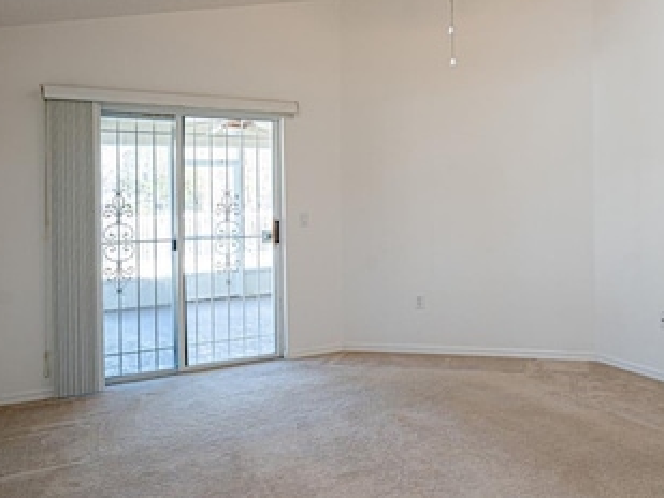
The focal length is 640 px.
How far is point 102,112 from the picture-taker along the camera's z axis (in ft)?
16.5

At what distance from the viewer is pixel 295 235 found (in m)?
5.57

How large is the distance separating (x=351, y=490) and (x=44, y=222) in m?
3.03

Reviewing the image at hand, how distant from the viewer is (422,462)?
327 cm

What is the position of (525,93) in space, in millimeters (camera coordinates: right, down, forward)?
(1586, -1278, 4994)

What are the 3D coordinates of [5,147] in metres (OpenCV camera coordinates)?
(-2.15, -0.71, 4.78)

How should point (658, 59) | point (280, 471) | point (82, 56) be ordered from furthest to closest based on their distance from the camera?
point (82, 56), point (658, 59), point (280, 471)

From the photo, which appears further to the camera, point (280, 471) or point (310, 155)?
point (310, 155)

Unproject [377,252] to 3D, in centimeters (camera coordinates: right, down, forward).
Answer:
(42, 2, 559)

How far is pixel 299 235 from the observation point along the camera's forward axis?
18.3 feet

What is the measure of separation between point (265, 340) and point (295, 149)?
1.62 meters

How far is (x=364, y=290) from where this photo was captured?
5676 millimetres

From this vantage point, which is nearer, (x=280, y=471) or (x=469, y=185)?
(x=280, y=471)

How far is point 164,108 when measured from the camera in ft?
16.8

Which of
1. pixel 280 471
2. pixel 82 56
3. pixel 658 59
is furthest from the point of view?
pixel 82 56

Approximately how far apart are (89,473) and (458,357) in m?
2.85

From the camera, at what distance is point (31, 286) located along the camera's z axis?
4891 millimetres

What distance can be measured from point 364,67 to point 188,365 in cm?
281

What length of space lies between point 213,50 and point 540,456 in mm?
3860

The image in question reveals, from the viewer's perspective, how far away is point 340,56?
5581 mm

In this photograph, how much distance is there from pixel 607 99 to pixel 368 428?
3010 millimetres

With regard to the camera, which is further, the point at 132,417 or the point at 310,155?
the point at 310,155

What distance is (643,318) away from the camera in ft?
14.6
